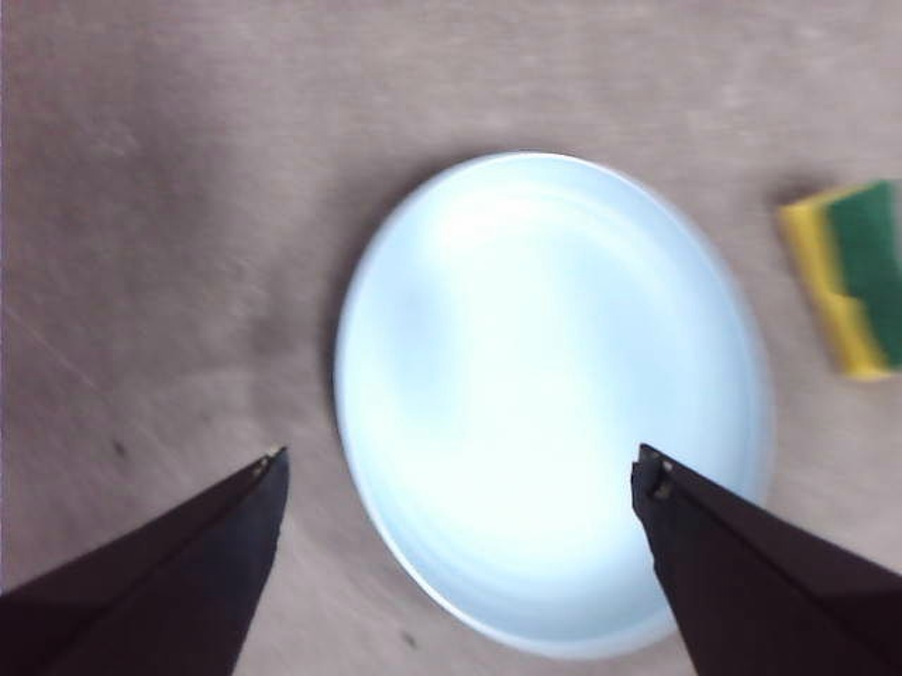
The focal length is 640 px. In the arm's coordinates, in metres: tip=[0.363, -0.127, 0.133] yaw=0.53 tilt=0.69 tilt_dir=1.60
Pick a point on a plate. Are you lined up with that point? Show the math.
Plate: pixel (551, 395)
Where the gripper would land if lowered vertically: (341, 481)
Offset right in the picture: about 0.093 m
Offset up in the picture: about 0.038 m
Picture right, in the arm's axes = (cos(yaw), sin(yaw)) = (cos(0.53), sin(0.53)) = (0.863, 0.506)
Picture up, in the arm's axes = (-sin(yaw), cos(yaw)) = (-0.506, 0.863)
Move = offset right * picture right + offset up * picture up = 0.093 * (0.863, 0.506) + 0.038 * (-0.506, 0.863) = (0.061, 0.080) m
Goal = tip + move = (0.363, -0.127) + (0.061, 0.080) = (0.424, -0.047) m
Distance to move = sqrt(0.061^2 + 0.080^2) = 0.101 m
Lined up (within 0.02 m)? 0.101 >= 0.02, so no
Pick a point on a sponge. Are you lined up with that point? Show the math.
Sponge: pixel (851, 275)
Where the gripper would land if lowered vertically: (341, 481)
Offset right in the picture: about 0.280 m
Offset up in the picture: about 0.113 m
Picture right, in the arm's axes = (cos(yaw), sin(yaw)) = (cos(0.53), sin(0.53)) = (0.863, 0.506)
Picture up, in the arm's axes = (-sin(yaw), cos(yaw)) = (-0.506, 0.863)
Move = offset right * picture right + offset up * picture up = 0.280 * (0.863, 0.506) + 0.113 * (-0.506, 0.863) = (0.184, 0.239) m
Goal = tip + move = (0.363, -0.127) + (0.184, 0.239) = (0.547, 0.112) m
Distance to move = sqrt(0.184^2 + 0.239^2) = 0.302 m
Lined up (within 0.02 m)? 0.302 >= 0.02, so no
